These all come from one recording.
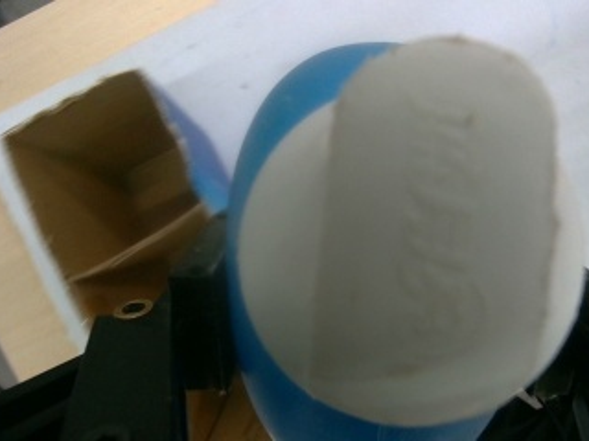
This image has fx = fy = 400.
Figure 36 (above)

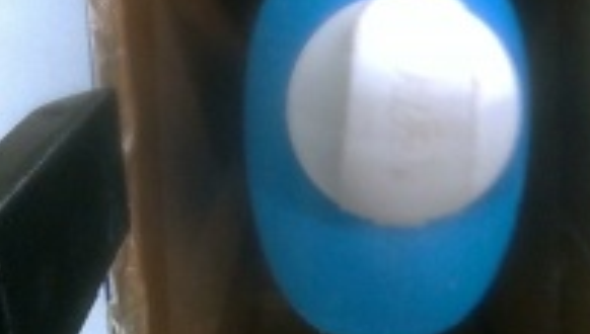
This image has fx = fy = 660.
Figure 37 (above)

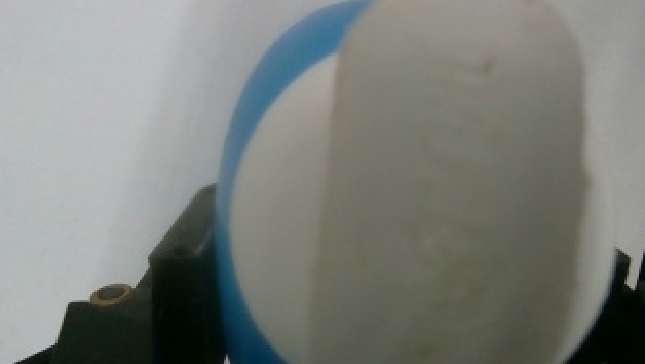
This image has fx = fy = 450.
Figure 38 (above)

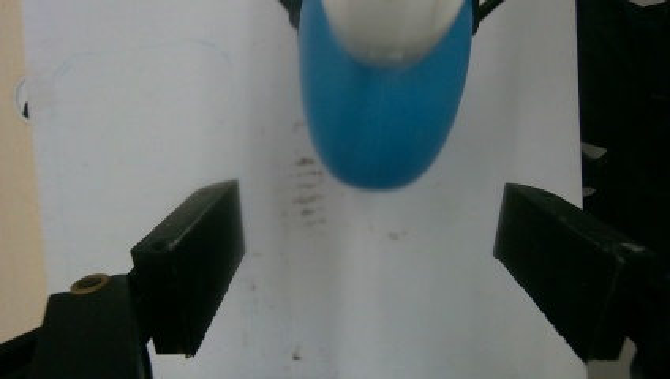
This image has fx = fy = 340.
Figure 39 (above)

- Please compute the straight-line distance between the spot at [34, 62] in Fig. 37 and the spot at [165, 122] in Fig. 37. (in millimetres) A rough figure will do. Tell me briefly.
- 163 millimeters or so.
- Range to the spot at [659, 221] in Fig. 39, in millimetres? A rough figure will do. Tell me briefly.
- The camera is 359 millimeters from the spot at [659, 221] in Fig. 39.
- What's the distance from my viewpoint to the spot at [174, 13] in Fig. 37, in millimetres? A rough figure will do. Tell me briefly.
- That's 147 millimeters.
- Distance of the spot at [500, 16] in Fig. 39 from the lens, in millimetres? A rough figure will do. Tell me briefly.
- The spot at [500, 16] in Fig. 39 sits about 291 millimeters away.
